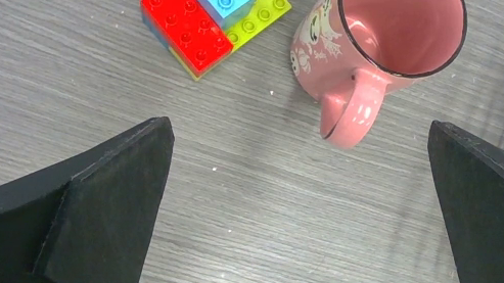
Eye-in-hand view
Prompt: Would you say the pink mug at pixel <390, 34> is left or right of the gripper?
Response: right

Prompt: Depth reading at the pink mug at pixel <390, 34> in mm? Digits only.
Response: 354

